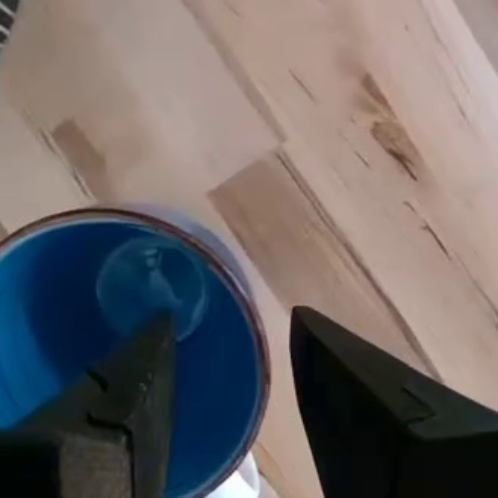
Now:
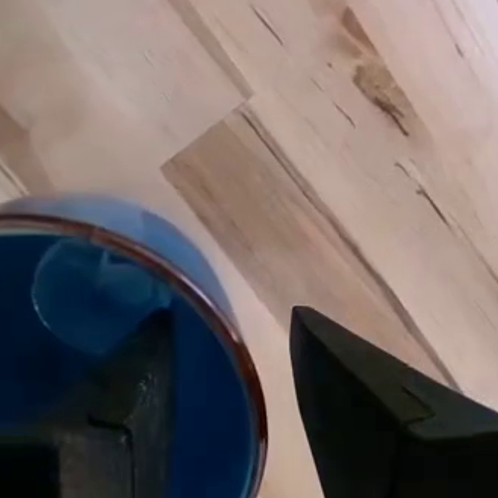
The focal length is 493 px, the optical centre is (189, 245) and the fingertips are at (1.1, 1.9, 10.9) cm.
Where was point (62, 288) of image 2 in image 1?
[120, 285]
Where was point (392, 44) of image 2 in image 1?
[406, 106]
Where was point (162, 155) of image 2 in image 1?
[209, 184]
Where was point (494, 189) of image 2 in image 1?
[492, 230]
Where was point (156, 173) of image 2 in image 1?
[203, 198]
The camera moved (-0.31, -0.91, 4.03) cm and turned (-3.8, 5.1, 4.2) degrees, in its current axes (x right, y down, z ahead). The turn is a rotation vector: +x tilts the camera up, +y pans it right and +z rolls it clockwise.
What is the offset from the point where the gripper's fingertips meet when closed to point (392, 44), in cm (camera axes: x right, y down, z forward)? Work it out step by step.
In image 1: (406, 106)
Lens distortion: small
Corrected for the turn = (406, 106) rotated by (3.8, -5.1, -4.2) degrees = (348, 61)
Shift in x = 348 - 392 = -44 px
Pixels from centre = 348 - 189 = 159 px
Depth = (focal length · move right - pixels from centre · move ahead) / shift = (493 · (-0.31) - 159 · 4.03) / (-44) = (-152.83 - 640.77) / (-44) = -793.6 / (-44) = 18.0 cm
Right of the camera = (x - centre x) · depth / focal length = (392 - 189) · 18.0 / 493 = 7.4 cm
Down from the camera = (y - centre y) · depth / focal length = (44 - 245) · 18.0 / 493 = -7.3 cm
Offset = (right, down, depth) - fingertips = (7.4, -7.3, 18.0) - (1.1, 1.9, 10.9) = (6.3, -9.2, 7.1) cm
If I closed now, would that point be between the fingertips? no
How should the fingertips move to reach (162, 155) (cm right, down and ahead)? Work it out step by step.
In image 1: (209, 184)
Lens distortion: small
Corrected for the turn = (209, 184) rotated by (3.8, -5.1, -4.2) degrees = (159, 151)
Shift in y = 151 - 155 = -4 px, too small to triangulate
Depth by eye ≈ 18.2 cm
Right of the camera = (x - centre x) · depth / focal length = (162 - 189) · 18.2 / 493 = -1.0 cm
Down from the camera = (y - centre y) · depth / focal length = (155 - 245) · 18.2 / 493 = -3.3 cm
Offset = (right, down, depth) - fingertips = (-1.0, -3.3, 18.2) - (1.1, 1.9, 10.9) = (-2.1, -5.2, 7.3) cm
If I closed now, would that point be between the fingertips? no
